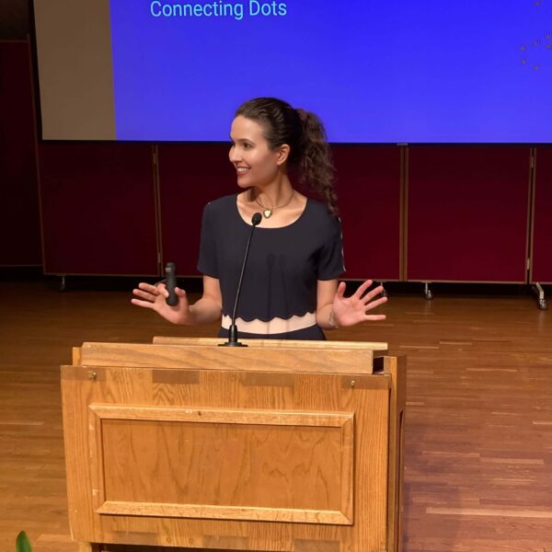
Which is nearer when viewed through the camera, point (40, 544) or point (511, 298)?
point (40, 544)

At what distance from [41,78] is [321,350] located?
8928 millimetres

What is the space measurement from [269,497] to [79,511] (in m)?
0.36

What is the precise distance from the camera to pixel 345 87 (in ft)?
36.4

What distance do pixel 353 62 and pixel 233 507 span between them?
8.10 meters

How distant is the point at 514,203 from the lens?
37.5ft

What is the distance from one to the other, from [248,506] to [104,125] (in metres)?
8.70

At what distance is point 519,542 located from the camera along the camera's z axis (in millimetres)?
5297

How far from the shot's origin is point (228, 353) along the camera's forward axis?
3.13 metres

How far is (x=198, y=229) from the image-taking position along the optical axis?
1219 cm

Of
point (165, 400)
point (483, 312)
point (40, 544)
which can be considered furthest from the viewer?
point (483, 312)

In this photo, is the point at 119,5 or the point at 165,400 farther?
the point at 119,5

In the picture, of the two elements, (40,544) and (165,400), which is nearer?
(165,400)

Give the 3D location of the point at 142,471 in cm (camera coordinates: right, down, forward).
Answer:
(-24, 35, 318)

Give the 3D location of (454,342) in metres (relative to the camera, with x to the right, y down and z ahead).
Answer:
(0.96, 0.36, 9.59)

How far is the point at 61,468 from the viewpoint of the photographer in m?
6.50

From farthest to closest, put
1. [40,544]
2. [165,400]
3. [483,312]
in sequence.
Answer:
[483,312] > [40,544] > [165,400]

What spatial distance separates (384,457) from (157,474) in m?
0.41

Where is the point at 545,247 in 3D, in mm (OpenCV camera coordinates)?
(1729, -186, 11484)

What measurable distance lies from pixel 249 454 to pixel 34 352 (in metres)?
6.52

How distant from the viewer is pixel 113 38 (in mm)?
11383

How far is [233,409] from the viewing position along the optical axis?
122 inches

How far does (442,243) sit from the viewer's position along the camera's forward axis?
11672 millimetres
